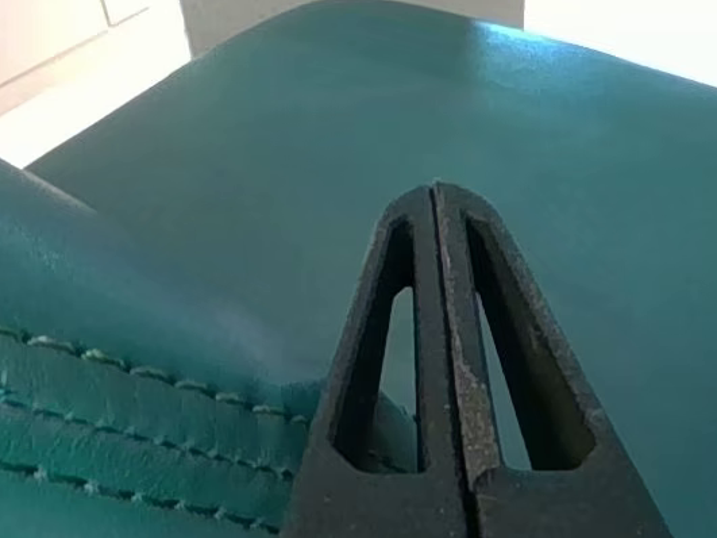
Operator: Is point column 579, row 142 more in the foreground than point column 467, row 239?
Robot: no
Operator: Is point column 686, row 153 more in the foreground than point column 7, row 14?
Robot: yes
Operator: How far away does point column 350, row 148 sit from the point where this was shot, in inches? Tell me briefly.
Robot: The depth of point column 350, row 148 is 15.7 in.
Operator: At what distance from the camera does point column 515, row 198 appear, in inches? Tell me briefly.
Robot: The camera sees point column 515, row 198 at a depth of 14.1 in.
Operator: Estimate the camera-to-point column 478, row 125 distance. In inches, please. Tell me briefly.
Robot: The estimated depth of point column 478, row 125 from the camera is 16.0 in.
